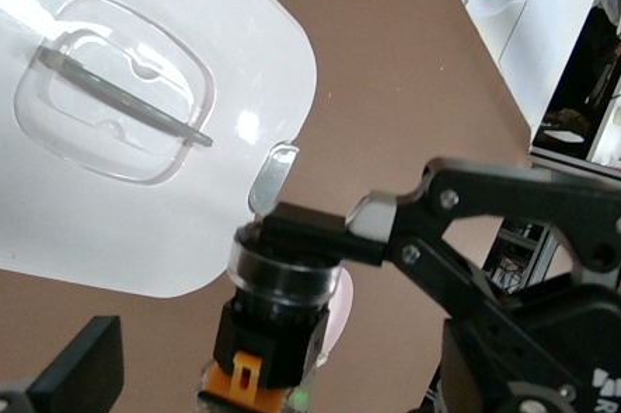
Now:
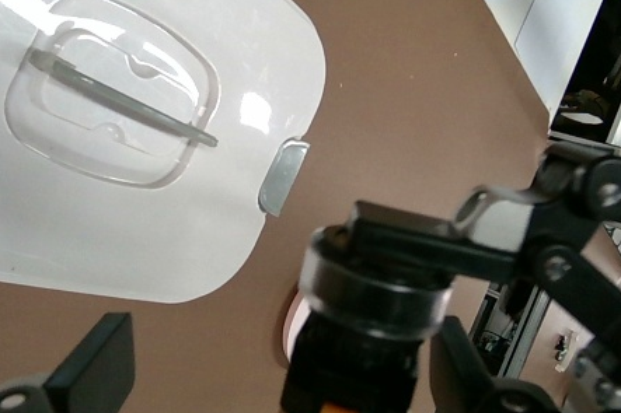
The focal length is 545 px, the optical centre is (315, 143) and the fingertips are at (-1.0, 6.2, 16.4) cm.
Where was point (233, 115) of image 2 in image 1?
[227, 117]
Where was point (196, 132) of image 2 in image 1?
[193, 132]
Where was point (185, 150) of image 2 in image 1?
[181, 149]
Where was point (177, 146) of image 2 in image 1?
[173, 145]
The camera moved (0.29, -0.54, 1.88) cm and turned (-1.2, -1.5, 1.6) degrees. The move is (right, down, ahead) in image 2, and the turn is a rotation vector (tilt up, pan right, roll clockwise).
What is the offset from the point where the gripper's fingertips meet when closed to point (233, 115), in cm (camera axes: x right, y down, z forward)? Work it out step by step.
In image 1: (227, 117)
Lens distortion: small
With the camera's turn undone = (227, 117) rotated by (1.2, 1.5, -1.6) degrees = (241, 108)
Shift in x = 241 - 233 = 8 px, too small to triangulate
Estimated depth: about 37.4 cm
Right of the camera = (x - centre x) * depth / focal length = (233 - 315) * 37.4 / 545 = -5.6 cm
Down from the camera = (y - centre y) * depth / focal length = (115 - 143) * 37.4 / 545 = -1.9 cm
From the fingertips = (right, down, depth) - fingertips = (-5.6, -1.9, 37.4) - (-1.0, 6.2, 16.4) = (-4.6, -8.1, 21.0) cm
Between the fingers? no
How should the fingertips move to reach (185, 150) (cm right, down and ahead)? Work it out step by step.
In image 1: (181, 149)
Lens distortion: small
With the camera's turn undone = (181, 149) rotated by (1.2, 1.5, -1.6) degrees = (196, 141)
Shift in x = 196 - 185 = 11 px
Pixels from centre = 196 - 315 = -119 px
Depth = (focal length * move right - pixels from centre * move ahead) / shift = (545 * 0.29 - (-119) * 1.88) / 11 = (158.05 - (-223.72)) / 11 = 381.77 / 11 = 34.7 cm
Right of the camera = (x - centre x) * depth / focal length = (185 - 315) * 34.7 / 545 = -8.3 cm
Down from the camera = (y - centre y) * depth / focal length = (150 - 143) * 34.7 / 545 = 0.4 cm
From the fingertips = (right, down, depth) - fingertips = (-8.3, 0.4, 34.7) - (-1.0, 6.2, 16.4) = (-7.3, -5.8, 18.3) cm
Between the fingers? no
